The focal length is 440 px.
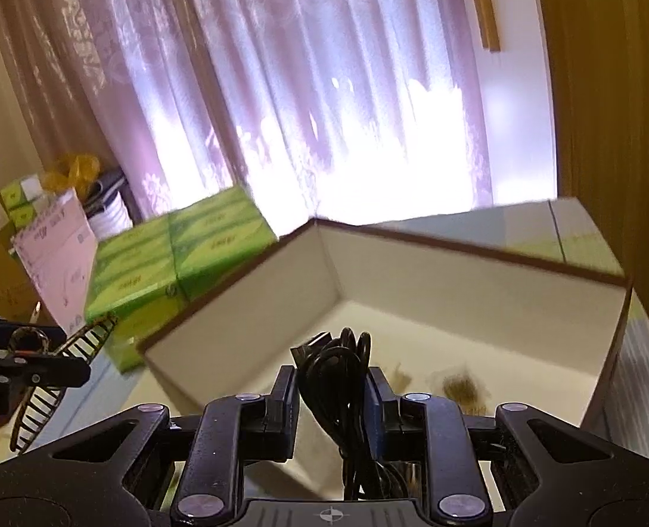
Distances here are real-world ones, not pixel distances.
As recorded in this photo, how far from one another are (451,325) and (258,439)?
1.270 feet

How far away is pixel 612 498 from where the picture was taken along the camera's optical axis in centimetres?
5.0

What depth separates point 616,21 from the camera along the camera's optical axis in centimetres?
47.4

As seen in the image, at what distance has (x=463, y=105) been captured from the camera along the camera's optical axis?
4.541 ft

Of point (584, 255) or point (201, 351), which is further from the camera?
point (584, 255)

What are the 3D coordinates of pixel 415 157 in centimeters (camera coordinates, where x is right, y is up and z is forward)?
(31.9, 37.3, 151.7)

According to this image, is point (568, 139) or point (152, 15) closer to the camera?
point (568, 139)

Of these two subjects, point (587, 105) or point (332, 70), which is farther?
point (332, 70)

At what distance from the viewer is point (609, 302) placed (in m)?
0.30

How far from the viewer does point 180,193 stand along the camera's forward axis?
5.540 feet

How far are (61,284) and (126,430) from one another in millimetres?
1403

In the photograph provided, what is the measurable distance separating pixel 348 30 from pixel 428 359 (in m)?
1.24

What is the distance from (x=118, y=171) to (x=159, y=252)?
4.236 ft

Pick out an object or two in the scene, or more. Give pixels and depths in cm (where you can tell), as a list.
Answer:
- box [452, 288]: 41.9 cm
- bundled black cable [338, 377]

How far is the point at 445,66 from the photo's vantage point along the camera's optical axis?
1329 millimetres

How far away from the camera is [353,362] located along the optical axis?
12.0 centimetres

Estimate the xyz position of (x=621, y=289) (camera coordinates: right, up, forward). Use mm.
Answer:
(227, -19, 287)

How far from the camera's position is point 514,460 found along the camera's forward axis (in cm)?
7.2
